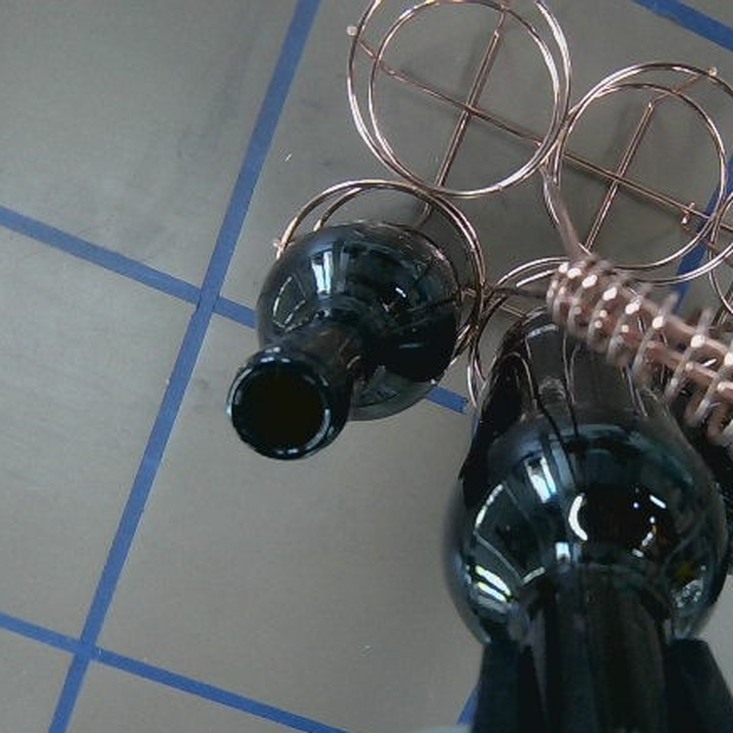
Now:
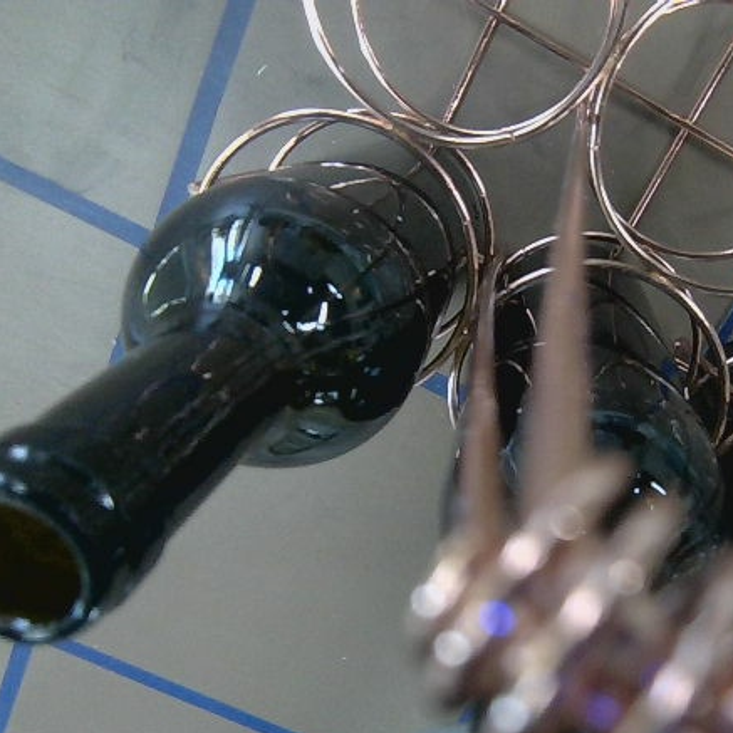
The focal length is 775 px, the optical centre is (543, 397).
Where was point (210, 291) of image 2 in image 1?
[323, 284]
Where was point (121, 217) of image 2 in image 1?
[175, 278]
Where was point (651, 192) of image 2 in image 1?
[597, 227]
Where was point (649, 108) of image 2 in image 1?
[589, 167]
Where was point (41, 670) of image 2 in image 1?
[94, 685]
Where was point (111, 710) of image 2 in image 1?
[159, 720]
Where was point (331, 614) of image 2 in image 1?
[356, 606]
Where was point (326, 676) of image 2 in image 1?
[353, 665]
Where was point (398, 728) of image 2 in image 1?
[419, 707]
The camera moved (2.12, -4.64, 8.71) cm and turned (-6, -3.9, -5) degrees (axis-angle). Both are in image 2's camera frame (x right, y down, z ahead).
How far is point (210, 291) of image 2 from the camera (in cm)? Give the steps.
In image 1: (323, 284)
Lens distortion: small
Corrected for the turn = (323, 284) rotated by (6, 3.9, 5) degrees = (389, 185)
Shift in x = 389 − 210 = 179 px
Pixels from centre = 389 − 543 = -154 px
Depth = (focal length × move right − pixels from centre × move ahead) / shift = (775 × 2.12 − (-154) × 8.71) / 179 = (1643 − (-1341.34)) / 179 = 2984.34 / 179 = 16.7 cm
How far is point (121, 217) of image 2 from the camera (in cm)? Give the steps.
In image 1: (175, 278)
Lens distortion: small
Corrected for the turn = (175, 278) rotated by (6, 3.9, 5) degrees = (245, 169)
Shift in x = 245 − 121 = 124 px
Pixels from centre = 245 − 543 = -298 px
Depth = (focal length × move right − pixels from centre × move ahead) / shift = (775 × 2.12 − (-298) × 8.71) / 124 = (1643 − (-2595.58)) / 124 = 4238.58 / 124 = 34.2 cm
